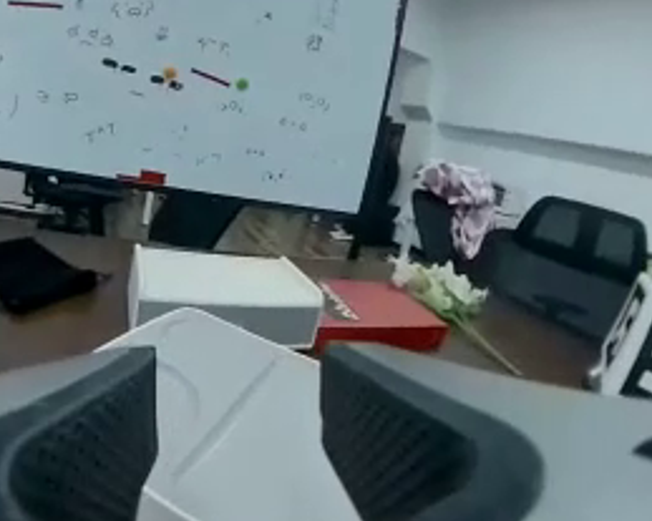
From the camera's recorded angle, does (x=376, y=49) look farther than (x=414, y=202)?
No

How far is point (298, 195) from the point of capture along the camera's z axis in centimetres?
105.2

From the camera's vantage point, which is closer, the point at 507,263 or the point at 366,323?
the point at 366,323

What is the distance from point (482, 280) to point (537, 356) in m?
0.42

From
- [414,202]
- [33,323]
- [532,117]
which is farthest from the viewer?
[532,117]

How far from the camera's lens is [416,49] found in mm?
3515

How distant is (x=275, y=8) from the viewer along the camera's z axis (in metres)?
0.81

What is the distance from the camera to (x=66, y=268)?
19.56 inches

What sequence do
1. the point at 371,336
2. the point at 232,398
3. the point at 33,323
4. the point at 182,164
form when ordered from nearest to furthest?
the point at 232,398 < the point at 33,323 < the point at 371,336 < the point at 182,164

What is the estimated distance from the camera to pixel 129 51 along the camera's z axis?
0.68m

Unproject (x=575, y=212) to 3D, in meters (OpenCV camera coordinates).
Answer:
(0.681, -0.097, 0.996)

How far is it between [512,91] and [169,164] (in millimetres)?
3380

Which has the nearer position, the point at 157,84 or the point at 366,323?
the point at 366,323

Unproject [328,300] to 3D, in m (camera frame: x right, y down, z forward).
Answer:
(0.005, 0.066, 0.642)

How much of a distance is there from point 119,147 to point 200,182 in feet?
0.72

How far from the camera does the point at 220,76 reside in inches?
31.94

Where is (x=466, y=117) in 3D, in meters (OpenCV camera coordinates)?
(1.432, -1.332, 3.567)

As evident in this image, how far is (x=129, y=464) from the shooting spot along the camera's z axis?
79 mm

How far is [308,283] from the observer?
1.831ft

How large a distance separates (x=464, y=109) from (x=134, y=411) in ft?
13.32

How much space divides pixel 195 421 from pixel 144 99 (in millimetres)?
755

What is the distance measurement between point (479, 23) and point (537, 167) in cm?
151.5

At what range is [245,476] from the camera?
9.13 inches
